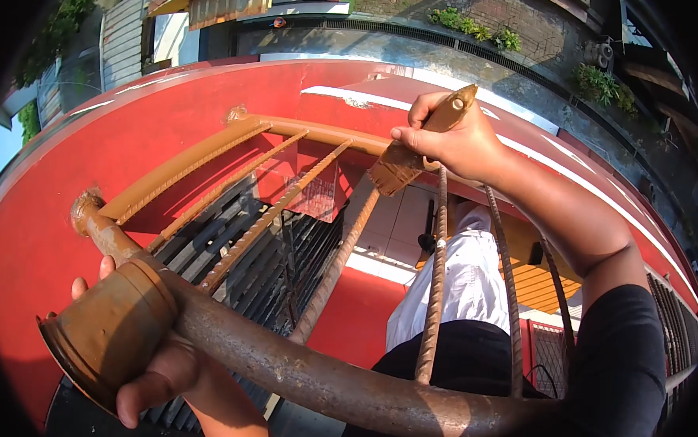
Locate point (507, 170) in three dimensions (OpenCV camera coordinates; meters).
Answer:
(0.154, -0.048, 0.197)

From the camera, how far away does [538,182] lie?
0.616 feet

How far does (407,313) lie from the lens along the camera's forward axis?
56.9 centimetres

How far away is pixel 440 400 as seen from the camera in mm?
123

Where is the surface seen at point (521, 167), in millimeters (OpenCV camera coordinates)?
(170, -52, 193)

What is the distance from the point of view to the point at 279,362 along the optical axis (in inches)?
5.31

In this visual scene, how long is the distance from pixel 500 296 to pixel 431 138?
16.52 inches

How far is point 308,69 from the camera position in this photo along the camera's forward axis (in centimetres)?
79.3

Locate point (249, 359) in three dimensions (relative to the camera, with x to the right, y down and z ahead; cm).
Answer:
(-6.8, 9.4, 13.4)

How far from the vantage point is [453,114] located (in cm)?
18.7

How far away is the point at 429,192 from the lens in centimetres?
194.6

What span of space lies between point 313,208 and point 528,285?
1.317 m

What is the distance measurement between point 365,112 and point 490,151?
386 millimetres

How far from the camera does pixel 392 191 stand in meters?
0.320

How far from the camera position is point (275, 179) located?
0.733 m
